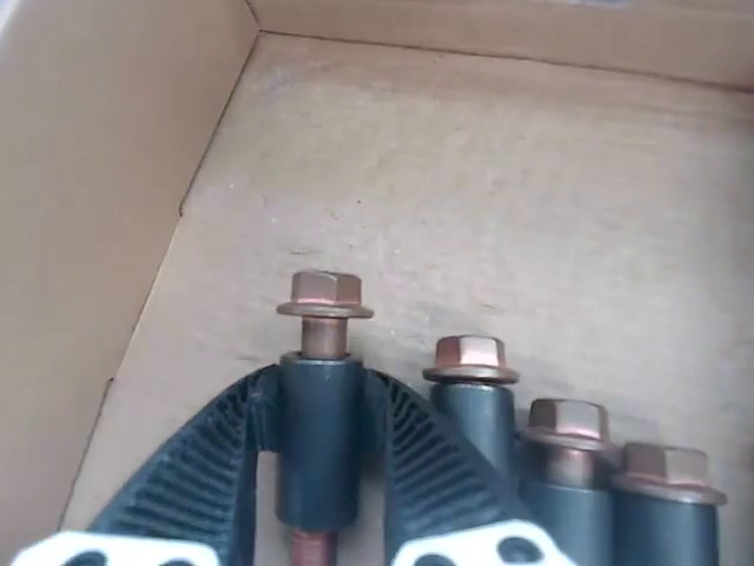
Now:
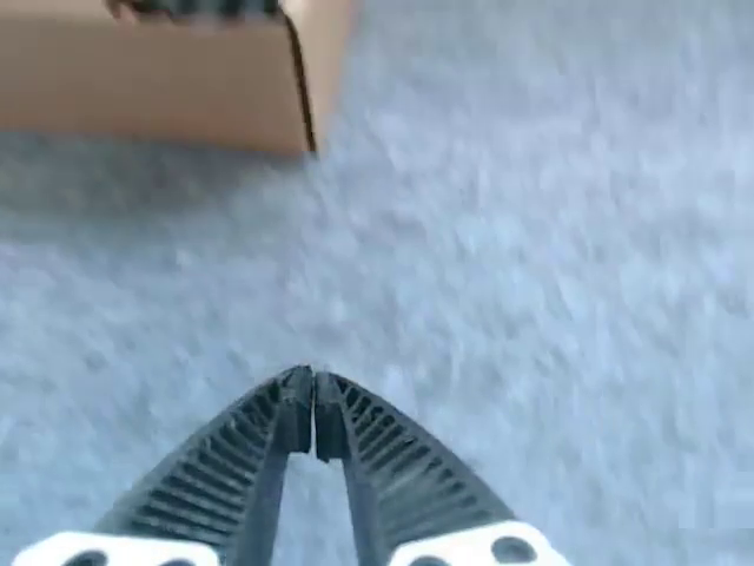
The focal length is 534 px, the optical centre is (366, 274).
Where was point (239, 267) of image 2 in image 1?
out of view
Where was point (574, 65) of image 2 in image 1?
out of view
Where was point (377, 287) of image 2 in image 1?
out of view
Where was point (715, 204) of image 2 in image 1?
out of view
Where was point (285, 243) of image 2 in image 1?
out of view
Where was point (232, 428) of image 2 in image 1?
on the gripper
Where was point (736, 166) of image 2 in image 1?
out of view
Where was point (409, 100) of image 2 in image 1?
out of view
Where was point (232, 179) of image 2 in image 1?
out of view
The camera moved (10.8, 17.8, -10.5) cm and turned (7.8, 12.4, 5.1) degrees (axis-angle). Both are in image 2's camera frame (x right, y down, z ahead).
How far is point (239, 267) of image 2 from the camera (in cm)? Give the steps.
In image 1: out of view, so can't triangulate
Depth by eye ≈ 17.5 cm
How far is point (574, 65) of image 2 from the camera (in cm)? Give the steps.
In image 1: out of view, so can't triangulate
Depth by eye ≈ 20.0 cm
